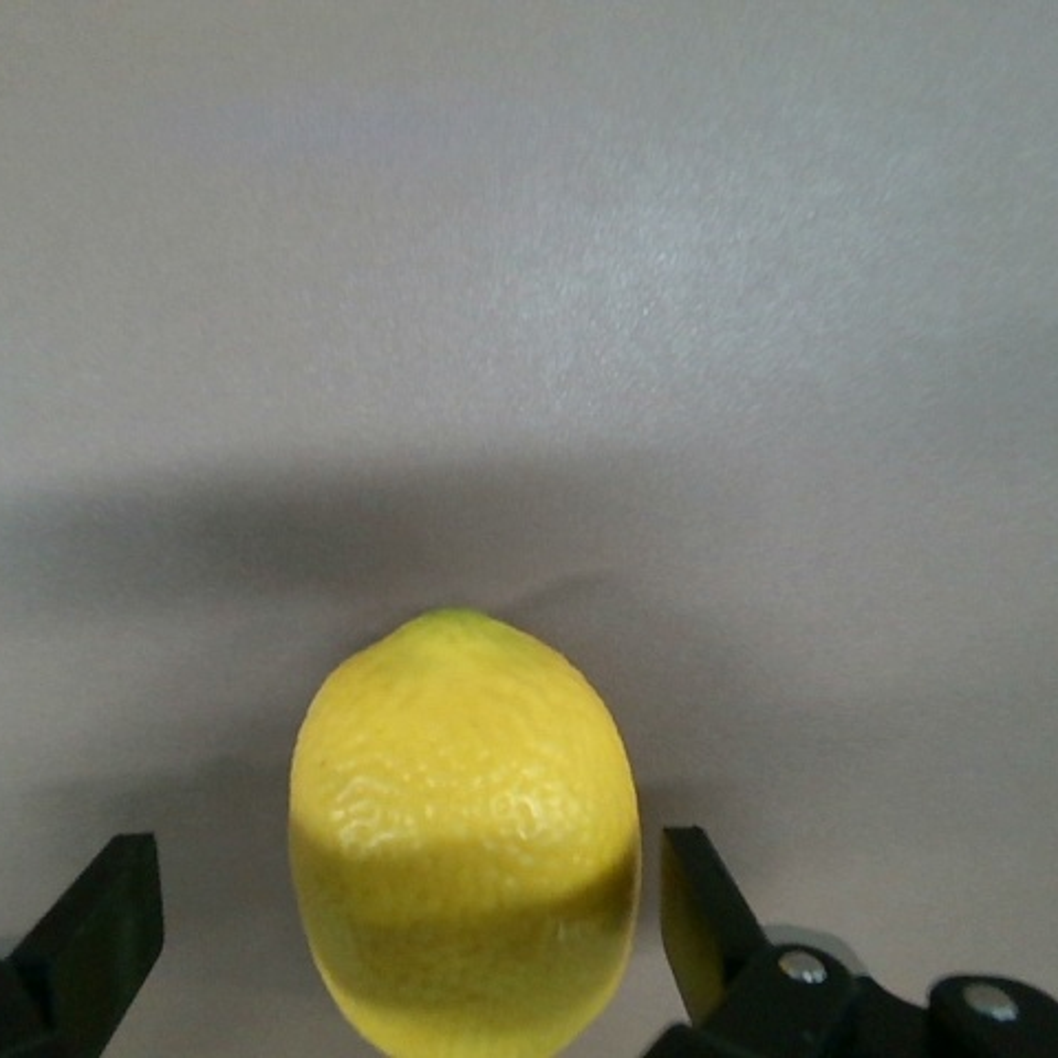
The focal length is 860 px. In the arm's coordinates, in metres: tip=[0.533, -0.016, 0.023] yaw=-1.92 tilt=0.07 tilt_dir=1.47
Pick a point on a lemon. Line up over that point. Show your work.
Lemon: at (463, 827)
Where the gripper would land: (412, 842)
Offset right in the picture ≈ 0.012 m
Offset up in the picture ≈ 0.017 m
Picture right, in the arm's axes = (cos(yaw), sin(yaw)) = (cos(-1.92), sin(-1.92)) = (-0.342, -0.940)
Picture up, in the arm's axes = (-sin(yaw), cos(yaw)) = (0.940, -0.342)
Move = offset right × picture right + offset up × picture up = 0.012 × (-0.342, -0.940) + 0.017 × (0.940, -0.342) = (0.012, -0.017) m
Target = tip + move = (0.533, -0.016) + (0.012, -0.017) = (0.545, -0.033) m
Length of the move = √(0.012² + (-0.017)²) = 0.021 m
Lined up to begin with (within 0.02 m)? 0.021 ≥ 0.02, so no
